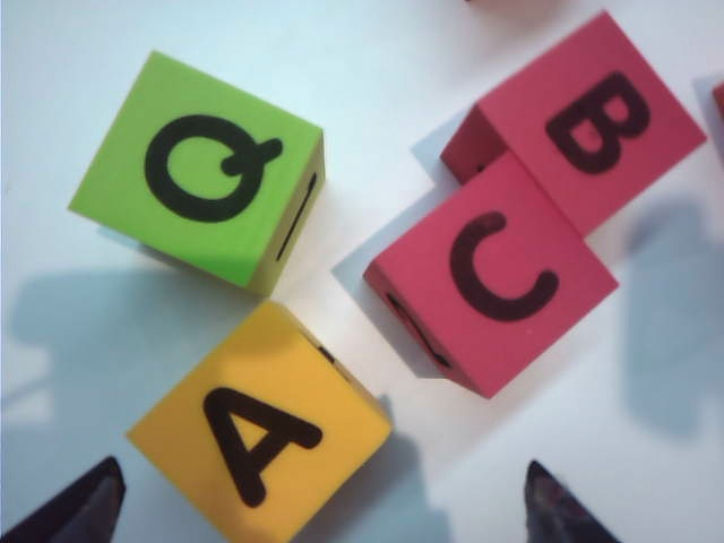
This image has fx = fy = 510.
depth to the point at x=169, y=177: 13.8 cm.
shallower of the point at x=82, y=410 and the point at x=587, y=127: The point at x=587, y=127.
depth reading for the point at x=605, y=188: 14.7 cm.
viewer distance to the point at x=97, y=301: 18.2 cm.
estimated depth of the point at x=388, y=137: 19.5 cm.
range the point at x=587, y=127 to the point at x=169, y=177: 11.8 cm.
